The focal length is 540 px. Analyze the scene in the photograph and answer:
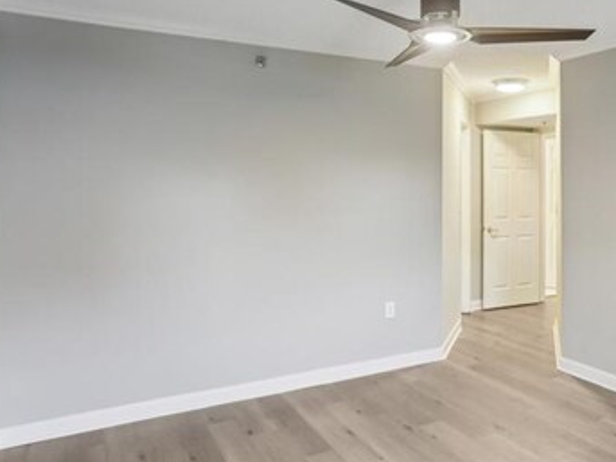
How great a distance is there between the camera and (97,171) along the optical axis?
3.42 m

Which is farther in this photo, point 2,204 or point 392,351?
point 392,351

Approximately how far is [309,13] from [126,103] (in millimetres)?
1224

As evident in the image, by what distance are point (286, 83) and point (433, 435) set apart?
2442 millimetres

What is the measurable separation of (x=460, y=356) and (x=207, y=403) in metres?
2.01

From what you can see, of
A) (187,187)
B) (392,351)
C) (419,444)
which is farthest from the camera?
(392,351)

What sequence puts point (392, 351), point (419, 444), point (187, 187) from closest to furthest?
point (419, 444), point (187, 187), point (392, 351)

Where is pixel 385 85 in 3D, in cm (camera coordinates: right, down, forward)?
(60, -112, 406)

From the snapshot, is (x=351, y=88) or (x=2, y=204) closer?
(x=2, y=204)

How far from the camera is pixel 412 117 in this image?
417 cm

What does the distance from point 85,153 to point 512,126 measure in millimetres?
4399

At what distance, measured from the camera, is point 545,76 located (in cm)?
445

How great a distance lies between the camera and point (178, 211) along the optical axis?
3595 mm

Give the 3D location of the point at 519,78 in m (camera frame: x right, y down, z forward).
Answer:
(1.91, -1.38, 4.57)

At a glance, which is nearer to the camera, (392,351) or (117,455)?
(117,455)

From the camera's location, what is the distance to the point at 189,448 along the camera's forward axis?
3.19 m

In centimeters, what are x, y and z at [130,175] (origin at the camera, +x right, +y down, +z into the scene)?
(-103, -35, 348)

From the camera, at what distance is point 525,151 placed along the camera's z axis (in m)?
5.98

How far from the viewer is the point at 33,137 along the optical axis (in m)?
3.30

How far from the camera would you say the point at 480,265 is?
5962 mm

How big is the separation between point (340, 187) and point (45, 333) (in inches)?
77.6

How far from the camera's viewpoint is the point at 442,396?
3.66 meters

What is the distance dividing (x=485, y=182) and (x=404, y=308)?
89.3 inches
